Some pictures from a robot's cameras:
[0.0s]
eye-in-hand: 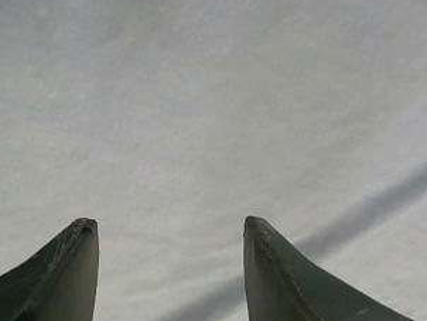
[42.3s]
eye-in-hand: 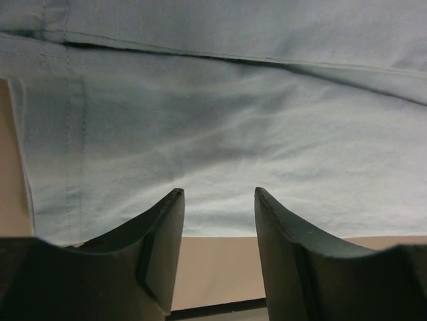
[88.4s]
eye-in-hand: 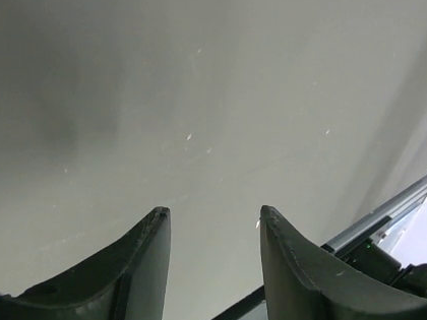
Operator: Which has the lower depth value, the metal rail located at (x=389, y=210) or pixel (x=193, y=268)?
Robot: Pixel (x=193, y=268)
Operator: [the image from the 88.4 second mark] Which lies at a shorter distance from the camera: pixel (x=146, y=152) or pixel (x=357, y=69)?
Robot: Pixel (x=146, y=152)
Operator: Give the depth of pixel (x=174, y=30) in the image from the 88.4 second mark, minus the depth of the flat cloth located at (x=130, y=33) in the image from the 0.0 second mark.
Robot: -48 mm
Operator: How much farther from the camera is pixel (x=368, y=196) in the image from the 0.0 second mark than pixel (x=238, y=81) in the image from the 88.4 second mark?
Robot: 120 mm
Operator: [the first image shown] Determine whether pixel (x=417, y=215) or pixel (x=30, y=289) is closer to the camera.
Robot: Pixel (x=30, y=289)
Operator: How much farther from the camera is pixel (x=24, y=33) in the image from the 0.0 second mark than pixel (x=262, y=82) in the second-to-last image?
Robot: 62 mm
